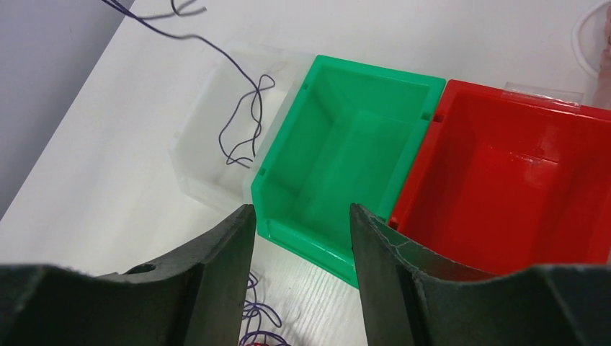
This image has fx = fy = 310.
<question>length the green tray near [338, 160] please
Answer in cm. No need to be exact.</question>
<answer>18 cm</answer>
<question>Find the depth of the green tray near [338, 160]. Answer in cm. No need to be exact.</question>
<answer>34 cm</answer>
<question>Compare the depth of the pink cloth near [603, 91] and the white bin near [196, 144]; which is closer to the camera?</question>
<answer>The pink cloth</answer>
